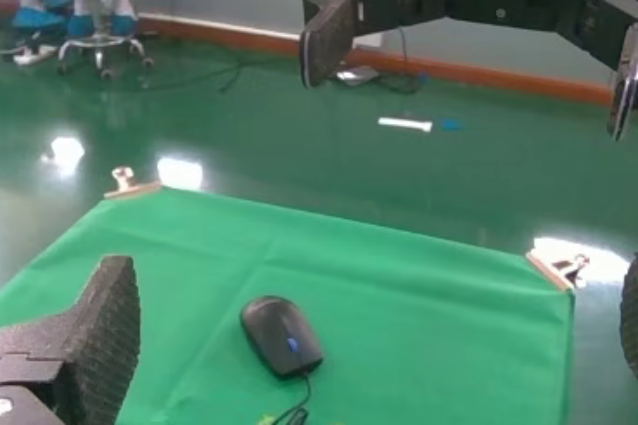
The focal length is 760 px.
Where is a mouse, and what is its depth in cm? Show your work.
Location: (275, 322)
Edge pixels: (254, 350), (308, 323)
Span in pixels = sqrt((308 - 254)^2 + (350 - 323)^2) = 60 px
Real span: about 5.8 cm
Distance from the camera = focal length * real span / span in pixels = 760 * 5.8 / 60 = 73.5 cm
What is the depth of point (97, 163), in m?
2.82
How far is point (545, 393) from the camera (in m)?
0.70
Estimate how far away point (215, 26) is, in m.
3.82
